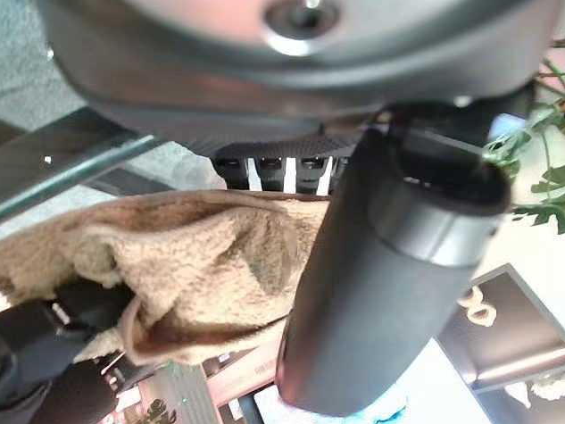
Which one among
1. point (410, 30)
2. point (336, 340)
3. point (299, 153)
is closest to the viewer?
point (410, 30)

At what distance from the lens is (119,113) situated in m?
0.06

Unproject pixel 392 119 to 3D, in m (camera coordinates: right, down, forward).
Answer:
(0.022, -0.019, 0.055)

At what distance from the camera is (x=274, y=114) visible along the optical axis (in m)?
0.06

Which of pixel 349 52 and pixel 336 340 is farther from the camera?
pixel 336 340

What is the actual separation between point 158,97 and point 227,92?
14mm

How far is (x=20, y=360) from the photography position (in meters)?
0.14

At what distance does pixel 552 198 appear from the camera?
0.87m

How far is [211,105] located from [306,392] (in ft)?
0.28

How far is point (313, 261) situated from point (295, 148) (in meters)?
0.04

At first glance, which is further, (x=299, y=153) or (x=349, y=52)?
(x=299, y=153)

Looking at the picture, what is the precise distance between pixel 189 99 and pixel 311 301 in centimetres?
5.5

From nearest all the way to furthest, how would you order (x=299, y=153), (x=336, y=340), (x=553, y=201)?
(x=336, y=340), (x=299, y=153), (x=553, y=201)

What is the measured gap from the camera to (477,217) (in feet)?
0.15

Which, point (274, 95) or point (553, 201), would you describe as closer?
point (274, 95)

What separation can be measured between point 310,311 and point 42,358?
6.25 inches

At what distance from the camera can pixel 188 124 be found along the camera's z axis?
64mm

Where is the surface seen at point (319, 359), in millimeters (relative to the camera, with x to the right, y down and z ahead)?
(10, 41, 74)

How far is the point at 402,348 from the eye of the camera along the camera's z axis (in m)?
0.07

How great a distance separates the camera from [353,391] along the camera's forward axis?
0.08 m

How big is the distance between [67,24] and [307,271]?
0.07m

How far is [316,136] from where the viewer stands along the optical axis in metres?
0.07

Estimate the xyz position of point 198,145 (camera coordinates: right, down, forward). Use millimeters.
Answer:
(-28, -22, 93)
